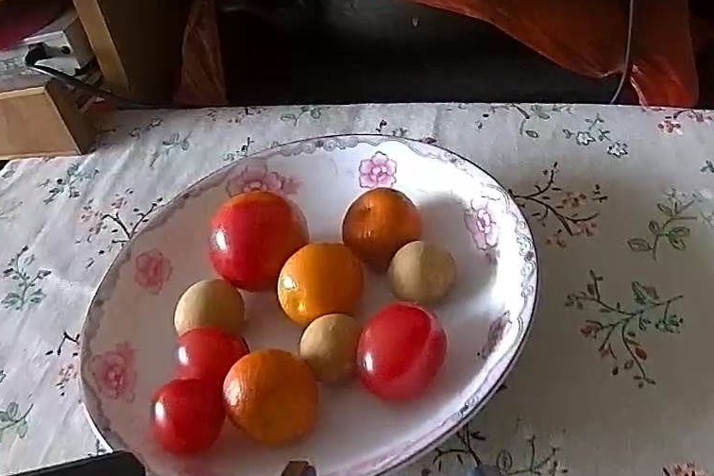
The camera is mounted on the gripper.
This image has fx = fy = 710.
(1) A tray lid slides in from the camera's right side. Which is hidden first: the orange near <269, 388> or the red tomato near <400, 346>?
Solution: the red tomato
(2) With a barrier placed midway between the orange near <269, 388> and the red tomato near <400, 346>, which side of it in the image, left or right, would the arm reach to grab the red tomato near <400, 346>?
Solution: right
